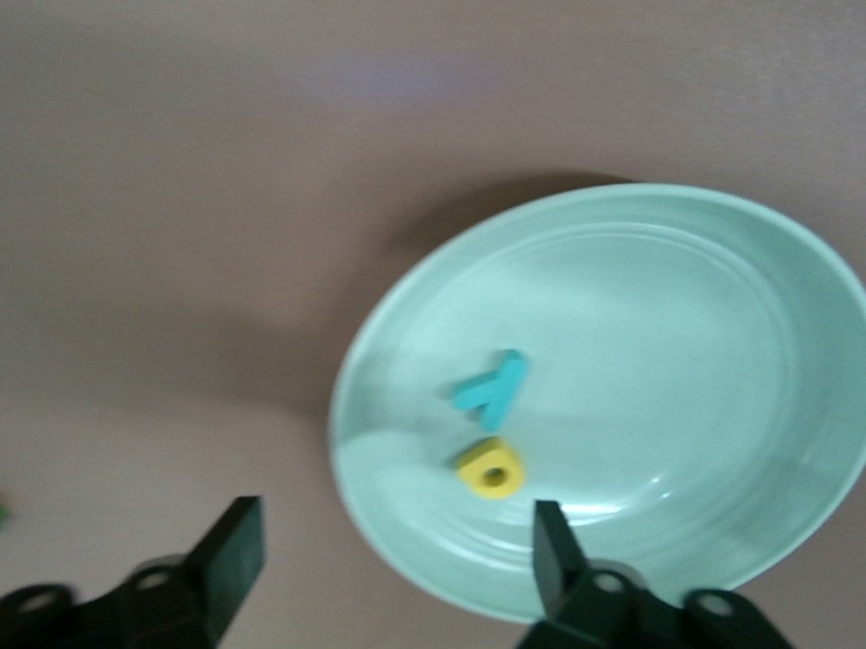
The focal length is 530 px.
Measured left/right from the fingertips, the green plate near x=686, y=327 sits 104 mm to the right.
In the pointing direction, the distance still to close between the jaws and the green plate near x=686, y=327 is 36 mm.
From the hand camera's perspective, the green plate near x=686, y=327 is offset from the gripper centerline by 55 mm up.
